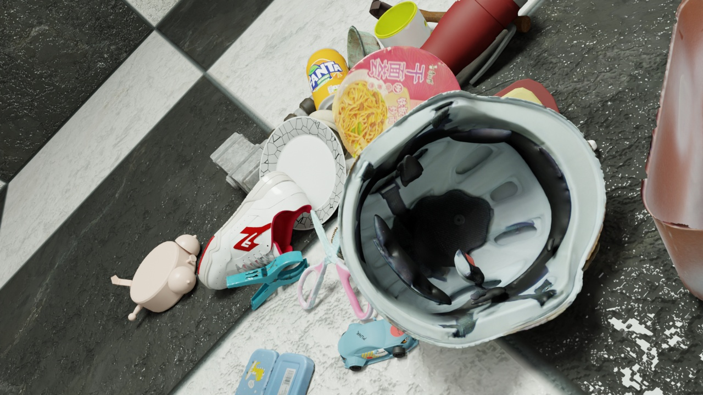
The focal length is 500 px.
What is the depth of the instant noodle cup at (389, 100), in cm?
73.4
